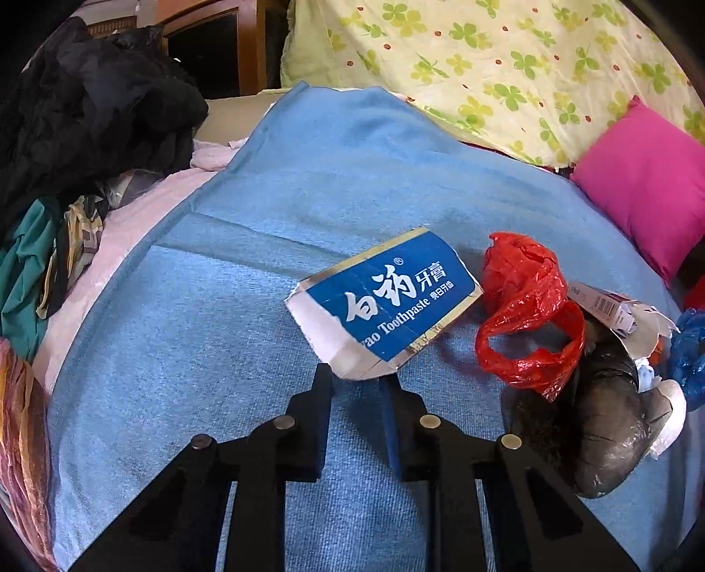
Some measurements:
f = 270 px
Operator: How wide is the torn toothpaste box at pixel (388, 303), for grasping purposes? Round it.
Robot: 5 cm
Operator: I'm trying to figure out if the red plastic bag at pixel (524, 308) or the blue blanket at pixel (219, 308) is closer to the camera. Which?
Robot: the red plastic bag
